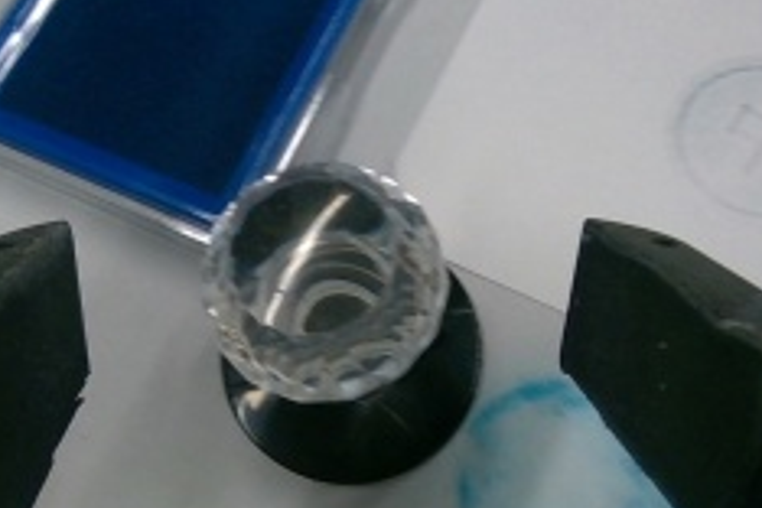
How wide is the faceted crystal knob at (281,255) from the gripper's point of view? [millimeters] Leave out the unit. 32
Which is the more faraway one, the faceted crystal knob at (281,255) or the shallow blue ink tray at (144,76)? shallow blue ink tray
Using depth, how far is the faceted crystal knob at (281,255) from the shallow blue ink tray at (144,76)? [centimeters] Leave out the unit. 9.5
